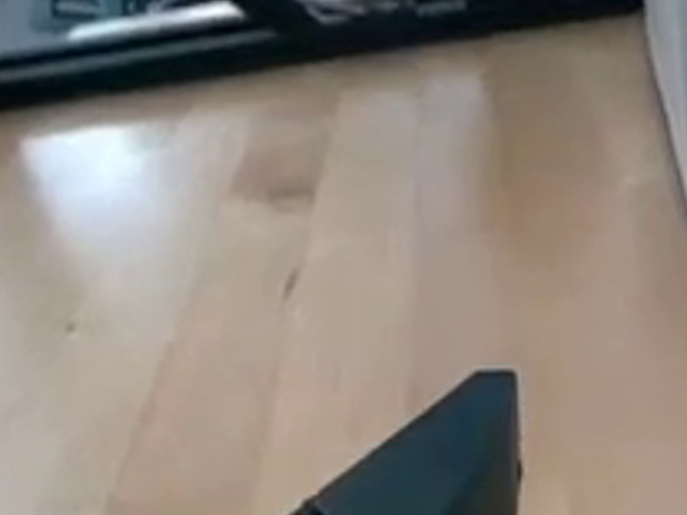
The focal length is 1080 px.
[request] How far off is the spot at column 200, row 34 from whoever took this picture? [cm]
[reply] 78.6 centimeters.
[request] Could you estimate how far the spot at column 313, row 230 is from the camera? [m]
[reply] 0.522 meters.
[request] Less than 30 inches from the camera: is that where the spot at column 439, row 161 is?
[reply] Yep.
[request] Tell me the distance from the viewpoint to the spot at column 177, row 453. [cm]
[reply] 39.2 centimeters.
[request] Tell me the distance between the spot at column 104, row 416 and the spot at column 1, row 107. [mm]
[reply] 429 millimeters.
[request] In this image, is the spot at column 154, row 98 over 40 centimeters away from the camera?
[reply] Yep.
